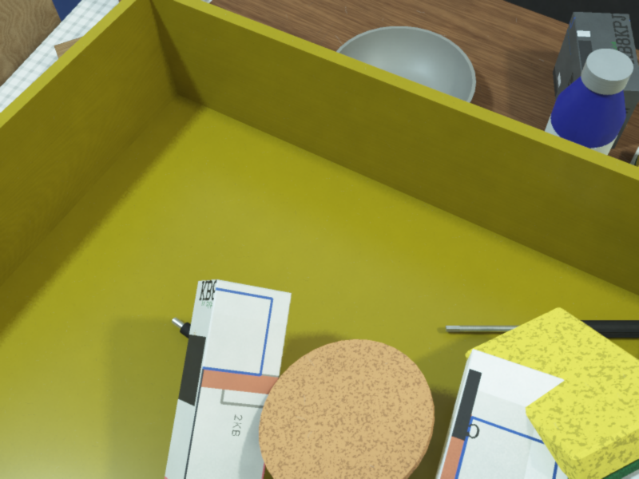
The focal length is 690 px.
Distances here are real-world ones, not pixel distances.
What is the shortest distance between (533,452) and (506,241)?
21.9 cm

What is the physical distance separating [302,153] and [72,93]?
194 millimetres

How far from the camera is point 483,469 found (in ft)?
1.17

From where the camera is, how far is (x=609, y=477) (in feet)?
1.14

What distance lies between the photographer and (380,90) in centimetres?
49.3

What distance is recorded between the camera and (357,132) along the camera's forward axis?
1.789ft

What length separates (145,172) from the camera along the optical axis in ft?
1.96

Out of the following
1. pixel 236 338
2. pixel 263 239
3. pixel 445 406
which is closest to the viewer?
pixel 236 338

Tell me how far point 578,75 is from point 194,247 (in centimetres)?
34.0

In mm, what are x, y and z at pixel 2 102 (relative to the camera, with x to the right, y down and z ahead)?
(-300, -130, 652)

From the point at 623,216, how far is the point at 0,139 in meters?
0.43

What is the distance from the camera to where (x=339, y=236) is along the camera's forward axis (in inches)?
21.85

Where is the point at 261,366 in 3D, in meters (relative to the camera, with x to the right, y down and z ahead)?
(-0.034, 0.075, 0.403)

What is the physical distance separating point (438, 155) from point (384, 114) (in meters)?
0.05

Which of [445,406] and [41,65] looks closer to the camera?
[445,406]

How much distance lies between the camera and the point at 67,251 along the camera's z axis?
556 mm

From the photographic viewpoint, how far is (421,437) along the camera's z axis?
0.35 meters

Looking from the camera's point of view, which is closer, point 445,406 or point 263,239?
point 445,406

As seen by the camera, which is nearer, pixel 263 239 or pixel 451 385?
pixel 451 385

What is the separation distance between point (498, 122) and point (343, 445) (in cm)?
23.6

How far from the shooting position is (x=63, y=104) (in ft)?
1.70

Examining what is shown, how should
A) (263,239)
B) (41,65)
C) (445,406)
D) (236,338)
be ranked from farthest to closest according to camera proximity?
(41,65) > (263,239) > (445,406) > (236,338)

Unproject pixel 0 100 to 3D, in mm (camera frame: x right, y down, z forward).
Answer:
(-303, -132, 653)
